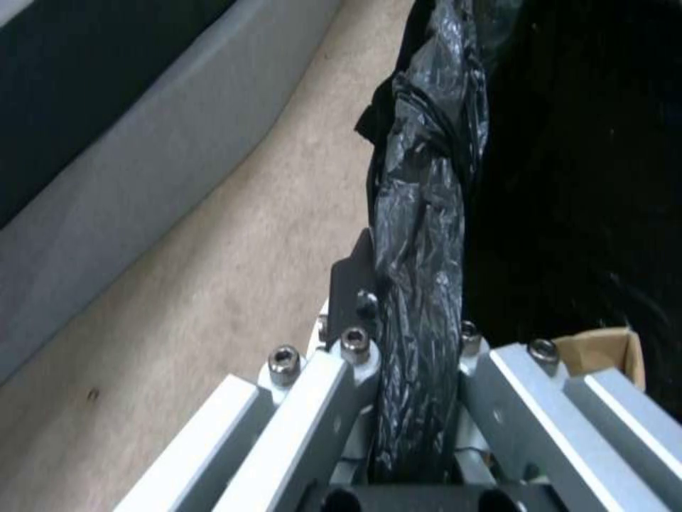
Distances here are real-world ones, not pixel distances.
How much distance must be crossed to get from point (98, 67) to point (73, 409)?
0.345 meters

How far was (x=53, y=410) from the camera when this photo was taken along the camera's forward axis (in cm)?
47.4

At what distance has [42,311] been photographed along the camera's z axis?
0.508 meters

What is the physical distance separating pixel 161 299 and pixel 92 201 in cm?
14.2

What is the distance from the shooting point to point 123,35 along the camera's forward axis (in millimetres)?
448

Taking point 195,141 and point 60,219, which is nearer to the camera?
point 60,219

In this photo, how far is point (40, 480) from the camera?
428 millimetres

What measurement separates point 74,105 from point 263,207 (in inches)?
10.80

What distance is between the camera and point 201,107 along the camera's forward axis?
0.563 metres

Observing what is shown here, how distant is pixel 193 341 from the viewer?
0.491 meters

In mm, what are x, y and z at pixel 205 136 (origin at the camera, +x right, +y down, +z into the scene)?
(-230, -157, 592)

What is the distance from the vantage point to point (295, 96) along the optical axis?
738 millimetres

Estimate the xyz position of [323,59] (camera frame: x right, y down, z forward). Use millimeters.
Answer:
(-37, -342, 788)

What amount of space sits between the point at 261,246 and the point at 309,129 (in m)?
0.223

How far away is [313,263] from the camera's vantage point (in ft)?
1.713

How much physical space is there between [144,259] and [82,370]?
6.20 inches

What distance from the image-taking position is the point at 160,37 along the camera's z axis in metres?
0.490

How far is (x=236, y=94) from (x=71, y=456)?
46.9cm

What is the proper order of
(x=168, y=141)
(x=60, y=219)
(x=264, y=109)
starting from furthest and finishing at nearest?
1. (x=264, y=109)
2. (x=168, y=141)
3. (x=60, y=219)

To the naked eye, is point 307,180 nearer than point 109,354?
No

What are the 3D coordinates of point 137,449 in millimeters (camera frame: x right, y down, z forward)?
(-252, 178, 428)

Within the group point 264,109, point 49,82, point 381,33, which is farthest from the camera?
point 381,33

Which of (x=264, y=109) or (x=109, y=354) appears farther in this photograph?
(x=264, y=109)
